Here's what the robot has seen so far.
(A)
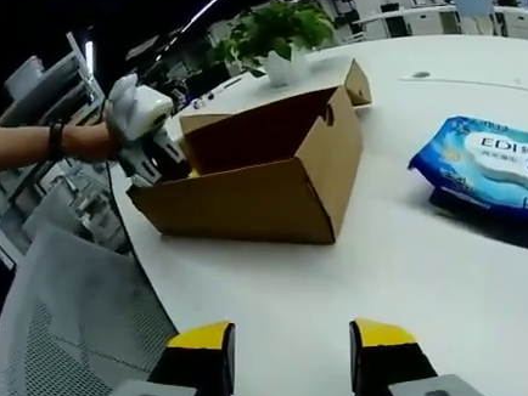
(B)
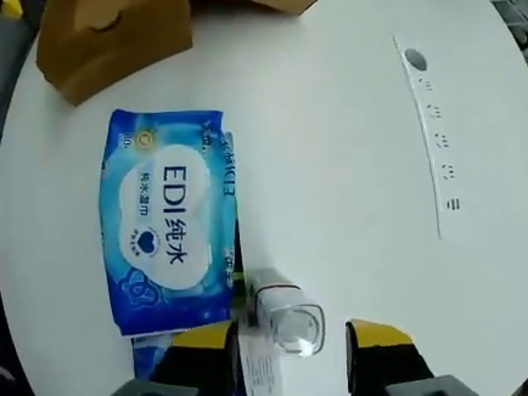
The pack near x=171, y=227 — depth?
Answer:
The depth of the pack near x=171, y=227 is 0.185 m.
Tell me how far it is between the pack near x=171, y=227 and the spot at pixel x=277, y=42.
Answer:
The direct distance between the pack near x=171, y=227 and the spot at pixel x=277, y=42 works out to 0.234 m.
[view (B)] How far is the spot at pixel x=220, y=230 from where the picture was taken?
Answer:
Measured from the camera, the spot at pixel x=220, y=230 is 0.193 m away.
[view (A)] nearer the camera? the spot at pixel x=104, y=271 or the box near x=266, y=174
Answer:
Of the spot at pixel x=104, y=271 and the box near x=266, y=174, the camera is closer to the box near x=266, y=174.
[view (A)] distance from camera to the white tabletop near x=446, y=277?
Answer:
The distance from the camera to the white tabletop near x=446, y=277 comes out to 0.141 m.
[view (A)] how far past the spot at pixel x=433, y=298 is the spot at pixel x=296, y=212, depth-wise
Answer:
The depth of the spot at pixel x=296, y=212 minus the depth of the spot at pixel x=433, y=298 comes out to 0.072 m.
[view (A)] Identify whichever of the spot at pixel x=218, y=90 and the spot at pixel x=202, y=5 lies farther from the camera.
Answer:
Of the spot at pixel x=218, y=90 and the spot at pixel x=202, y=5, the more distant from the viewpoint is the spot at pixel x=202, y=5.
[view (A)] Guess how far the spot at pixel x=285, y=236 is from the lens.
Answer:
Seen from the camera, the spot at pixel x=285, y=236 lies at a depth of 0.241 m.
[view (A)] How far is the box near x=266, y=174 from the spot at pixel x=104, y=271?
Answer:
A straight line from the box near x=266, y=174 to the spot at pixel x=104, y=271 would be 0.271 m long.
